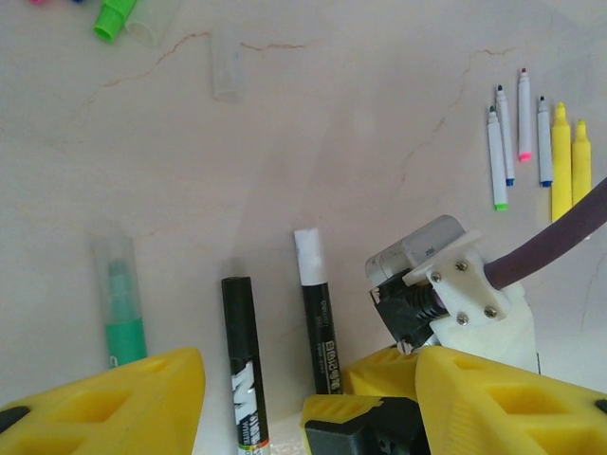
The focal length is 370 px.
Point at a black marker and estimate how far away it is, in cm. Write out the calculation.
Location: (242, 360)
Opposite edges: (230, 368), (260, 364)
Span in the image = sqrt((260 - 230)^2 + (368 - 364)^2) = 30 px
Actual span: about 1.5 cm
Distance = focal length * actual span / span in the image = 370 * 1.5 / 30 = 18.5 cm
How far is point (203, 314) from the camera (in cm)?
18.5
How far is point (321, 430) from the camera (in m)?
0.157
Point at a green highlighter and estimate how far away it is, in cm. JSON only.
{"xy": [114, 17], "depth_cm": 16.4}
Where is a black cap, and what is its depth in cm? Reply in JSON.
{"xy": [237, 303], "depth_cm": 18.2}
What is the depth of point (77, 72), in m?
0.164
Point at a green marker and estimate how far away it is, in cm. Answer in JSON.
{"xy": [123, 332], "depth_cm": 15.8}
